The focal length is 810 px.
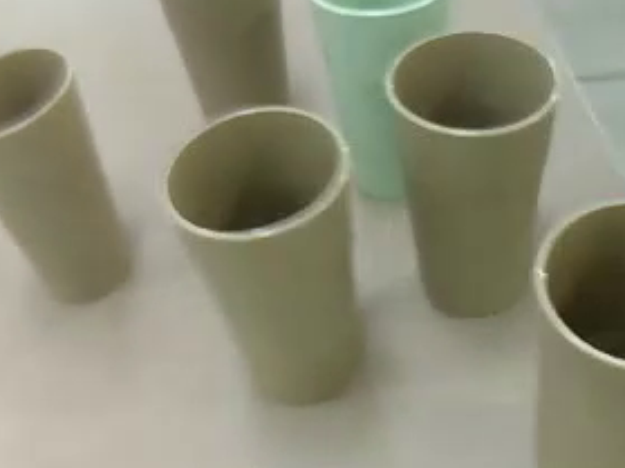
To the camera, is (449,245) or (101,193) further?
(101,193)

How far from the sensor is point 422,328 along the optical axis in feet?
1.60

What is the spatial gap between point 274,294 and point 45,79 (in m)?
0.23

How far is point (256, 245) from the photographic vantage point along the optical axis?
1.126 ft

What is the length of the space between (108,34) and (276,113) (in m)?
0.45

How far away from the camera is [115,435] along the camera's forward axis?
1.537 ft

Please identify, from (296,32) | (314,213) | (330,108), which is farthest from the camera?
(296,32)

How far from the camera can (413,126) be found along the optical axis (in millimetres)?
375

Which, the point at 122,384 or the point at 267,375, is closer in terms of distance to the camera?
the point at 267,375

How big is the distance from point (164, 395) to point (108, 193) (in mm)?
134

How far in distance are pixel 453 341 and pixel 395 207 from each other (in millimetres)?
121

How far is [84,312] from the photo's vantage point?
1.771 feet

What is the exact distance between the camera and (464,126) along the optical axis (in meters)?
0.45

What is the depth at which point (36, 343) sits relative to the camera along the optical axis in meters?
0.53

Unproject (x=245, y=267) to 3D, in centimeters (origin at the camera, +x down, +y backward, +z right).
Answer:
(1.5, -35.6, -3.0)

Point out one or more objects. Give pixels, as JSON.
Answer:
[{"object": "green cup", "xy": [379, 45]}]

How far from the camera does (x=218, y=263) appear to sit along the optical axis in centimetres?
35.6

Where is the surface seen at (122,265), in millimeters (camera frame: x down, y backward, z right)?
(20, -544, -131)
